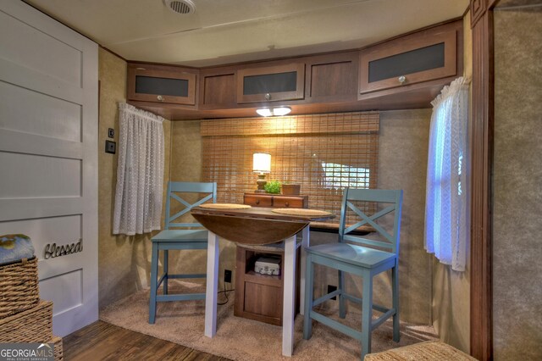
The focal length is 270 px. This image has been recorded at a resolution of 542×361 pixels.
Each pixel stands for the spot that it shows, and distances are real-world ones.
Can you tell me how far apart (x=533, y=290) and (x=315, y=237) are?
1419 millimetres

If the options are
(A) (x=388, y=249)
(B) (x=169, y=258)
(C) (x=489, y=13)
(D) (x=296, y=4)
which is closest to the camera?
(C) (x=489, y=13)

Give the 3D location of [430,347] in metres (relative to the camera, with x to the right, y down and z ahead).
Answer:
(0.70, 0.74, 1.18)

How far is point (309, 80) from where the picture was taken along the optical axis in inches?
81.4

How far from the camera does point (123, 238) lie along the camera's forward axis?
2357mm

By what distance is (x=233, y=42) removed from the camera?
1.94 meters

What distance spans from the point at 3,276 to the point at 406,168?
2449 mm

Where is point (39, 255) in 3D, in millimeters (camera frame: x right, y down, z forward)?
(-1451, 470, 1670)

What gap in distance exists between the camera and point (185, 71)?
2.35 meters

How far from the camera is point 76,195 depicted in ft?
6.22

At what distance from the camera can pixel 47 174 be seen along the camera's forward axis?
172cm

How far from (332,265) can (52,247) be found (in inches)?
71.5

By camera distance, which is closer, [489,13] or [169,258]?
[489,13]

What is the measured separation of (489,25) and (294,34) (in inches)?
41.8

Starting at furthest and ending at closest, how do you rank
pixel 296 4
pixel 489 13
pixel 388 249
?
pixel 388 249 → pixel 296 4 → pixel 489 13

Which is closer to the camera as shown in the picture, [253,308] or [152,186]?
[253,308]

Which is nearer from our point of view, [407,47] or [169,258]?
[407,47]

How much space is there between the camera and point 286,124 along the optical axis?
2.48m

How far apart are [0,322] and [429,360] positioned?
5.53 ft

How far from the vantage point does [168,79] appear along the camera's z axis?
2.33 meters

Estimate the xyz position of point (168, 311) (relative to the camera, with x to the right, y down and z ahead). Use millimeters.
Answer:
(-839, 1067, 2174)

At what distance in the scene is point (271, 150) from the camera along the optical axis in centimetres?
256

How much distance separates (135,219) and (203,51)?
1.51 meters
